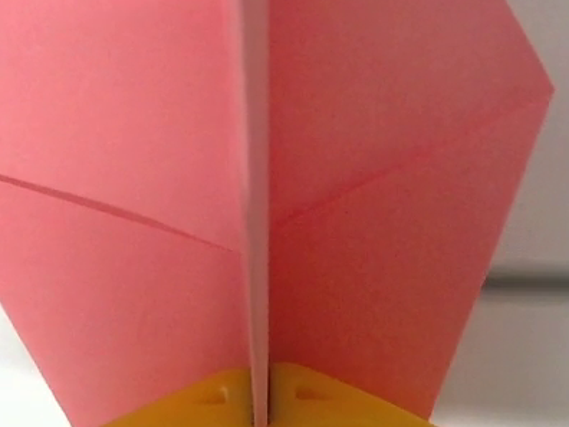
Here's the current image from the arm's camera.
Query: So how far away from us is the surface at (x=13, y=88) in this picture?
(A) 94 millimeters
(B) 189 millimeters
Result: A
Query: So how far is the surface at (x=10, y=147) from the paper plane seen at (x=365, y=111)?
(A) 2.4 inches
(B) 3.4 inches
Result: A
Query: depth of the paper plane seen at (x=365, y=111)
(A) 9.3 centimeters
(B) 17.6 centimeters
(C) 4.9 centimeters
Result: A
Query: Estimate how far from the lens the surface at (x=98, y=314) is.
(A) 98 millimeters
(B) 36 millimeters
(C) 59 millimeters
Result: A
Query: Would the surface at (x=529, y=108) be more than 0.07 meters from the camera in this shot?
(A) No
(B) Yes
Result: B
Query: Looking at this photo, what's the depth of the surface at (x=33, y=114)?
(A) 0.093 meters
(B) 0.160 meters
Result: A
